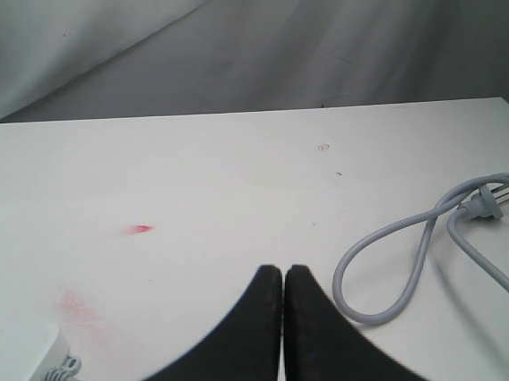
the plug at [487, 203] left or right of hand	right
the plug at [487, 203] forward separation from fingertips along the approach axis	26.9 cm
